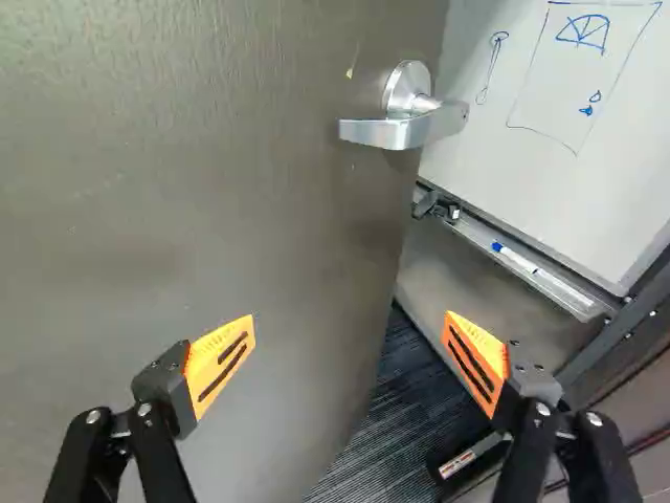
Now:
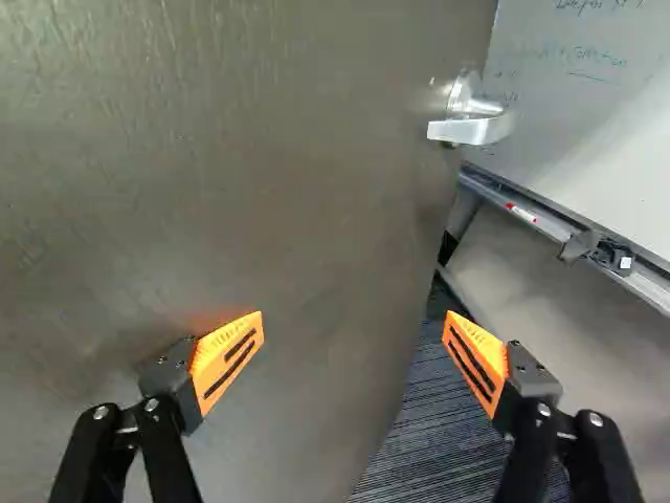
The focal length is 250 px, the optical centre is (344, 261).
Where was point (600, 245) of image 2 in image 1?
[441, 203]
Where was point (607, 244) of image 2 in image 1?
[444, 201]
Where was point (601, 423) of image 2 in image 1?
on the gripper
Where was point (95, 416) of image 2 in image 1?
on the gripper
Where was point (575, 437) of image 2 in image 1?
on the gripper
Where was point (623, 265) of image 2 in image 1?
[454, 216]
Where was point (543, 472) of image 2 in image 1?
on the gripper
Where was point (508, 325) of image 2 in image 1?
[407, 283]
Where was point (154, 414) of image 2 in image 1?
on the gripper
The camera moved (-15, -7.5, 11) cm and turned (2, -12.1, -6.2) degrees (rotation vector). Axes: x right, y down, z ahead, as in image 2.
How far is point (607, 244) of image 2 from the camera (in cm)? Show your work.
Match in image 1: (444, 201)
Lens distortion: too large to triangulate
Depth: about 59.3 cm
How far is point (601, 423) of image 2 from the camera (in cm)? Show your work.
Match in image 1: it moves with the camera, so can't triangulate
Depth: about 9.5 cm
